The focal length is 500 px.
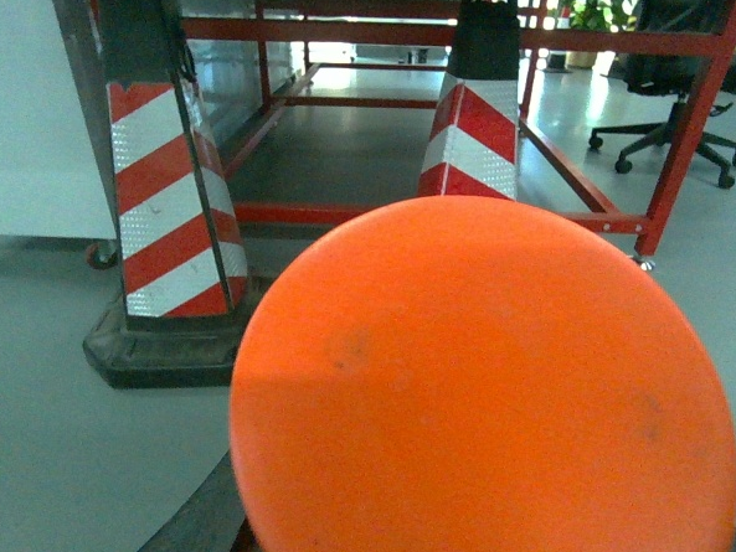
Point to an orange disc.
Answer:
(480, 397)

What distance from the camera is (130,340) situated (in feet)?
2.984

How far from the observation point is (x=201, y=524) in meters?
0.075

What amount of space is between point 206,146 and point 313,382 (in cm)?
86.3

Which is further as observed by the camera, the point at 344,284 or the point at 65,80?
the point at 65,80

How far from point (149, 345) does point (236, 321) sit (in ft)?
0.513

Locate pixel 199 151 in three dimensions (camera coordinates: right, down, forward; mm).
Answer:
(-276, -203, 821)

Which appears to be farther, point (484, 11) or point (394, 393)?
point (484, 11)

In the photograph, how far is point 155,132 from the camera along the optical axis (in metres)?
0.783

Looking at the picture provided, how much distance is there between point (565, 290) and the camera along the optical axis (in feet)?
0.237

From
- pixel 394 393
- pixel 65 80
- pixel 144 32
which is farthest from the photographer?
pixel 65 80

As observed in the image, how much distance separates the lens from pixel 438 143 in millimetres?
886

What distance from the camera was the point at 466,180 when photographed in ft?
2.837

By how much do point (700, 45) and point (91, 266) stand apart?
1476mm

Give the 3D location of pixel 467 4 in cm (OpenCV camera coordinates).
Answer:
(16.2, -44.6, 81.4)

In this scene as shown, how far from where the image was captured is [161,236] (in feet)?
2.787

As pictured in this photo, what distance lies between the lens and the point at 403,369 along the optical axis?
0.070 m

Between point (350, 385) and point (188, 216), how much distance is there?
834mm
